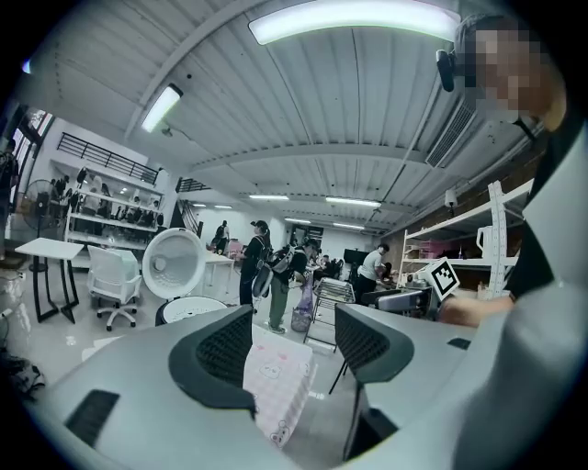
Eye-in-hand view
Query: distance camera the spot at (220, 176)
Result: In camera coordinates, the spot at (220, 176) has a depth of 361.0 centimetres.
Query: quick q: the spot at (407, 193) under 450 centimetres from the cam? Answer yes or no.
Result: Yes.
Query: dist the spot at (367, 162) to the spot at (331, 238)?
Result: Going straight from the spot at (367, 162) to the spot at (331, 238) covers 287.1 centimetres.
